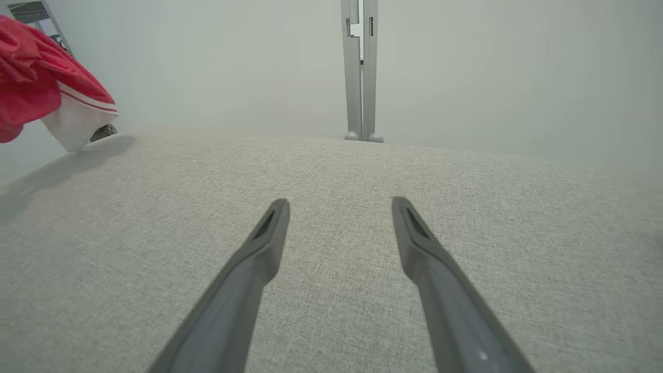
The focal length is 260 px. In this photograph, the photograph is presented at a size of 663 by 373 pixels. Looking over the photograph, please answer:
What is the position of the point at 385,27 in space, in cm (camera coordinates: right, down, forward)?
(11.8, -33.7, 53.7)

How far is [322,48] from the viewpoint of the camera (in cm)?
60.0

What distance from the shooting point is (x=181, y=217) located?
23.9 centimetres

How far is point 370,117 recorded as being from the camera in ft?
2.181

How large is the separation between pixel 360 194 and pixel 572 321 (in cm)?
16.9

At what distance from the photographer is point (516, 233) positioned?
19.4 cm

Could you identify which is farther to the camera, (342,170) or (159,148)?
(159,148)

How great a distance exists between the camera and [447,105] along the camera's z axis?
586 millimetres

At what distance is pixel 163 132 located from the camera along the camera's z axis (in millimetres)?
467

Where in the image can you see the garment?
(46, 92)

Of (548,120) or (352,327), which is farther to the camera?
(548,120)

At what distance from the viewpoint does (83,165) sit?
0.367 meters

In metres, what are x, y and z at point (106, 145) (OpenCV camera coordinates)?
(-0.387, -0.070, 0.431)

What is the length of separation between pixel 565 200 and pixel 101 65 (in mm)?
1252

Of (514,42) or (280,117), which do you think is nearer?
(514,42)

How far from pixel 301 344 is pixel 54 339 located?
0.165 m

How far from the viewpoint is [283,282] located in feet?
0.572

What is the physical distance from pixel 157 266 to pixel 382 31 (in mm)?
580
